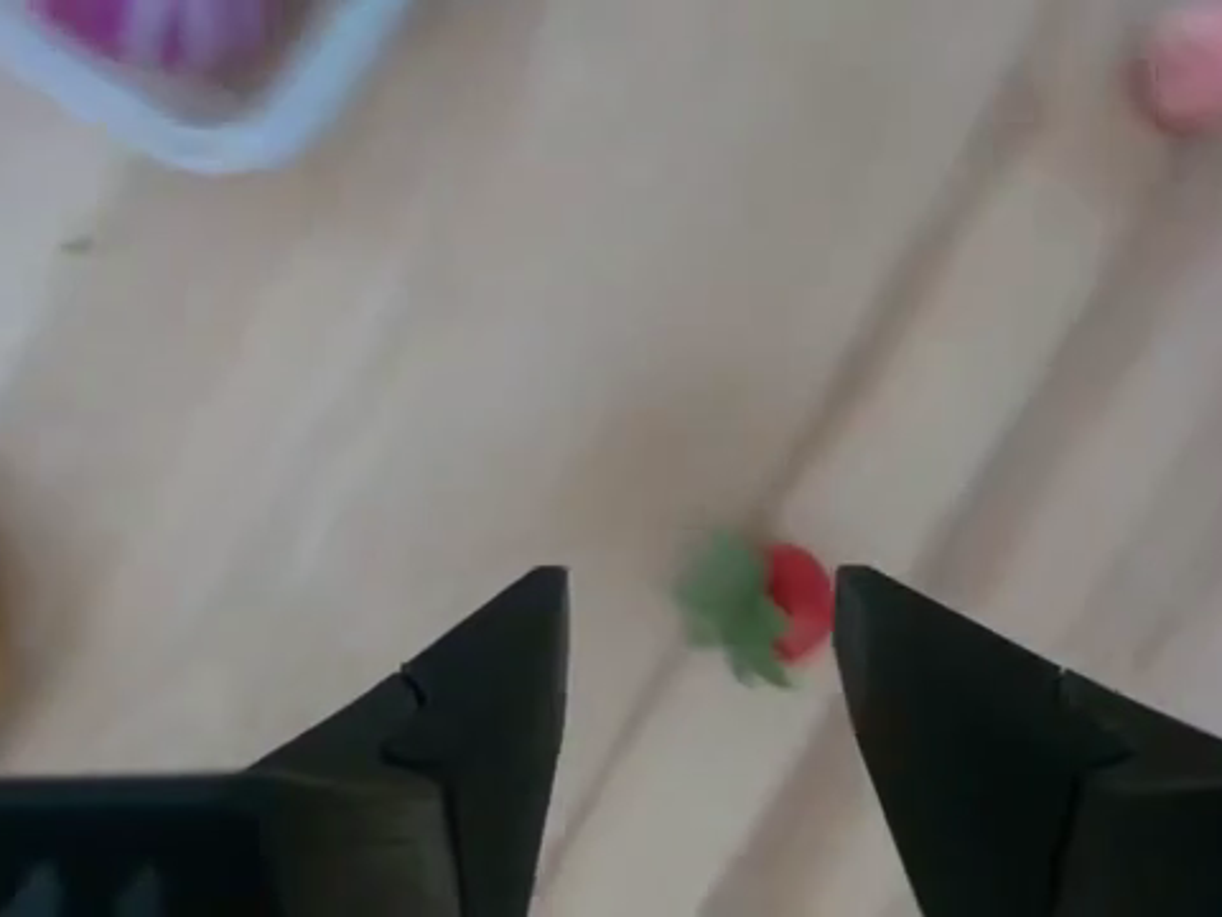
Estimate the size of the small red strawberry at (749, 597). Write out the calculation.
True size ≈ 4.0 cm
Endpoints: (694, 556), (816, 648)
Size in pixels = √((816 - 694)² + (648 - 556)²) = 153 px
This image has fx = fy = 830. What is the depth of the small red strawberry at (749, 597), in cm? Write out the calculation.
Distance from the camera = focal length · true size / size in pixels = 830 · 4.0 / 153 = 21.7 cm
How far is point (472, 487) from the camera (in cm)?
22.0
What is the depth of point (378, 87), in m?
0.211
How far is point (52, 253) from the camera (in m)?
0.212
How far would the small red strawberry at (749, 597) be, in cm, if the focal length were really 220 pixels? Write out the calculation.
Distance from the camera = focal length · true size / size in pixels = 220 · 4.0 / 153 = 5.8 cm
